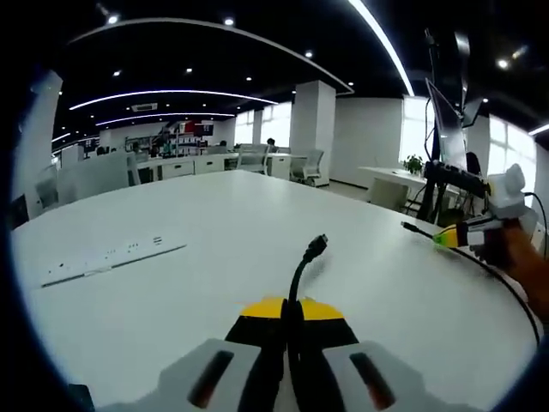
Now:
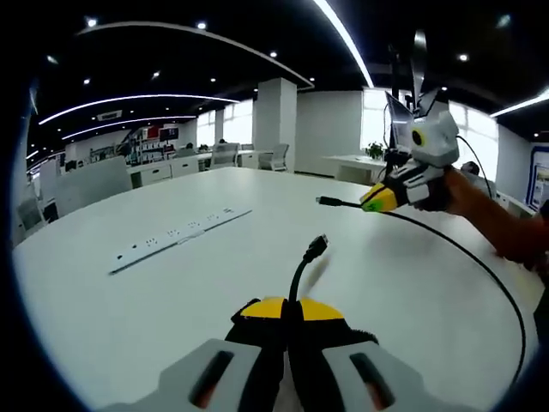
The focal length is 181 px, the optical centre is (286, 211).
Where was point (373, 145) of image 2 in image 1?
[412, 158]
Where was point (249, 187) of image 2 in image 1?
[226, 201]
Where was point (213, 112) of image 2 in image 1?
[251, 112]
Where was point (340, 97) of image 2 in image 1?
[380, 104]
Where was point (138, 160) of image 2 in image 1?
[172, 152]
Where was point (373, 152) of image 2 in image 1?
[412, 166]
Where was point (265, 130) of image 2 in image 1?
[301, 133]
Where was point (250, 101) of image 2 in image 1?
[289, 104]
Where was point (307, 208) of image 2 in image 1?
[267, 255]
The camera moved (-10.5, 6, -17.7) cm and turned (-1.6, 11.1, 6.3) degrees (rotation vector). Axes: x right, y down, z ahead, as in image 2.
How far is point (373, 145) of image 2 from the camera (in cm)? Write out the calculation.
Same point in image 1: (412, 158)
Lens distortion: too large to triangulate
Depth by eye ~ 274.9 cm
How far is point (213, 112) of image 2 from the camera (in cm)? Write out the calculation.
Same point in image 1: (251, 112)
Lens distortion: too large to triangulate
Depth by eye ~ 571.5 cm
